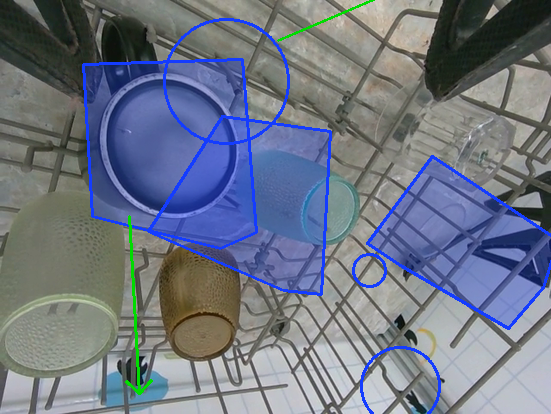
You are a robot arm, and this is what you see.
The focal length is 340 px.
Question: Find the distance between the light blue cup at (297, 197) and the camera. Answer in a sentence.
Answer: The distance from the camera to the light blue cup at (297, 197) is 24.9 centimetres.

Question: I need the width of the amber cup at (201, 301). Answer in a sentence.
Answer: The span of the amber cup at (201, 301) from edge to edge is 6.5 centimetres.

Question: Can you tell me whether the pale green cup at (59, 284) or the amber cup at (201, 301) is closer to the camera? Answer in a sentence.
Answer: From the camera's viewpoint, the closer of the pale green cup at (59, 284) and the amber cup at (201, 301) is the pale green cup.

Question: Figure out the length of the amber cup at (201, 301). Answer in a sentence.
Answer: Taking its longest dimension, the amber cup at (201, 301) measures about 9.7 centimetres.

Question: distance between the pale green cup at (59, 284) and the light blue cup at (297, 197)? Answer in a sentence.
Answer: Measured in 3D, the distance from the pale green cup at (59, 284) to the light blue cup at (297, 197) is 15.7 centimetres.

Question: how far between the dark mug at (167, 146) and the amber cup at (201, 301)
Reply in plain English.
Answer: Straight-line distance, the dark mug at (167, 146) to the amber cup at (201, 301): 12.1 centimetres.

